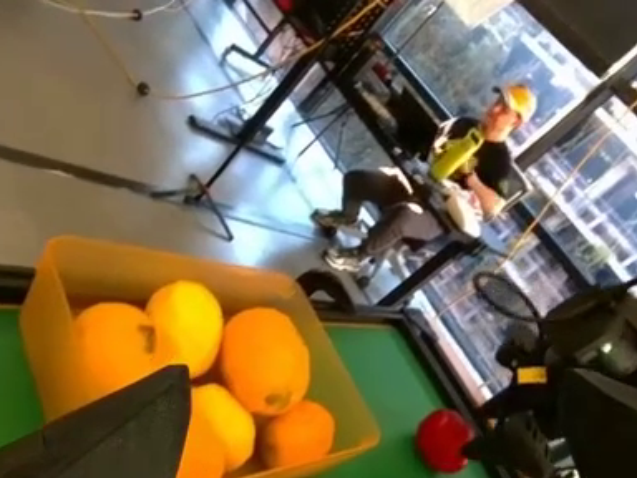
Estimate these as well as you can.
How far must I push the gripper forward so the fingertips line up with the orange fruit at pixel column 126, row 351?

About 8 in.

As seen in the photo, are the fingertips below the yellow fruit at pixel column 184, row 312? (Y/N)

Y.

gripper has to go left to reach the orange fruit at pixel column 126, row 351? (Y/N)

Y

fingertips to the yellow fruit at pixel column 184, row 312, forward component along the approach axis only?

11 in from the fingertips.

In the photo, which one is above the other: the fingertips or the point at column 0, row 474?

In the photo, the fingertips are above the point at column 0, row 474.

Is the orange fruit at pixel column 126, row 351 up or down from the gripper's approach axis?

For pointing at the orange fruit at pixel column 126, row 351, the required vertical shift in the gripper frame is down.

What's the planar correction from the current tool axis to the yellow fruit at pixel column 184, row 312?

Move the gripper 4 in left and 3 in down.

